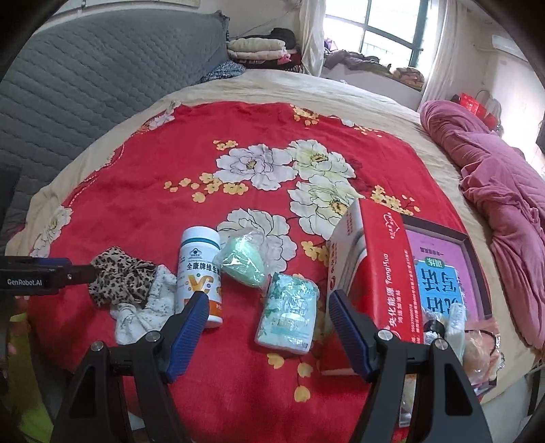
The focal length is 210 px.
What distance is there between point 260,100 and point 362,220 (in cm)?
70.7

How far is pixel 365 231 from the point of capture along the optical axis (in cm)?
18.8

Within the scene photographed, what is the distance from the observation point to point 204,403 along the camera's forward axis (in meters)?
0.142

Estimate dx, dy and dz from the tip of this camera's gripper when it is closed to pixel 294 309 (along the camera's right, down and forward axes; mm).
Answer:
(22, 32, 63)

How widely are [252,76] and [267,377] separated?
1.458 meters

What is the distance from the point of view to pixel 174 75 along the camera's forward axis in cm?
76.4

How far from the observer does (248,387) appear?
158mm

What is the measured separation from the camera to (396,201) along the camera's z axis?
0.360m

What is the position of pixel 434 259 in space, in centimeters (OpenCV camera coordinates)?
(27.7, 3.6, 27.2)

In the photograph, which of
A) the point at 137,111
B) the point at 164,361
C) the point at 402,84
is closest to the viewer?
the point at 164,361

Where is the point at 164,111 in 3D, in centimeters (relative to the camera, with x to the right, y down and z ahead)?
(-36.9, -44.0, 55.8)

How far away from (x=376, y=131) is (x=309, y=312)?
25.46 inches

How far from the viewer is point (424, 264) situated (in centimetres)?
26.6

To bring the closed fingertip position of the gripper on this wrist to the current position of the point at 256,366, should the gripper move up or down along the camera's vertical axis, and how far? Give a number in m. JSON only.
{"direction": "down", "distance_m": 0.087}

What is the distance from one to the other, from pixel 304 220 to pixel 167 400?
27.3cm

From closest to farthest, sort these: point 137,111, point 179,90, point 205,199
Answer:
point 205,199, point 137,111, point 179,90

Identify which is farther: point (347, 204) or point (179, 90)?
point (179, 90)

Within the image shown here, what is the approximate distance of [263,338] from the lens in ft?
0.579

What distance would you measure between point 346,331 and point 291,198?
25.5cm

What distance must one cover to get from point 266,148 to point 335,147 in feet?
0.561

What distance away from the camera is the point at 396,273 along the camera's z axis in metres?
0.163

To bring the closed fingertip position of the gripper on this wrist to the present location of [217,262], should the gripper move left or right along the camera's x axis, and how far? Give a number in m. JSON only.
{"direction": "left", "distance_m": 0.055}

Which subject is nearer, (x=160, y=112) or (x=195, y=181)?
(x=195, y=181)

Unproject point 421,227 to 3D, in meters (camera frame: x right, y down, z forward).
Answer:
(0.262, -0.019, 0.294)

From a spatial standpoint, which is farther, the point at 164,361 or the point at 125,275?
the point at 125,275

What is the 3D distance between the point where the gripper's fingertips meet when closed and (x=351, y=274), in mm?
89

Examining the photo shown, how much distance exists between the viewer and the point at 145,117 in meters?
0.557
